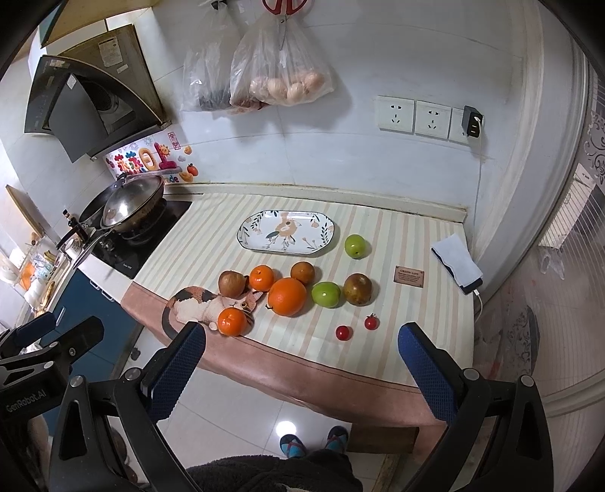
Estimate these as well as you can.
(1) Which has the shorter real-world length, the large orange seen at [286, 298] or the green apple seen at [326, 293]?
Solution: The green apple.
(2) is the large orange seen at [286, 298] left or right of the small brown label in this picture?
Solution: Left.
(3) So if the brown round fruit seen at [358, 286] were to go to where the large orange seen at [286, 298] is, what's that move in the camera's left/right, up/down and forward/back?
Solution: Left by 14.3 centimetres, down by 2.3 centimetres, forward by 0.1 centimetres.
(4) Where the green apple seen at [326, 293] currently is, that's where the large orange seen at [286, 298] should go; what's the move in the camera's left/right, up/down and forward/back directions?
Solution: Right by 8.0 centimetres, up by 0.8 centimetres, forward by 1.0 centimetres.
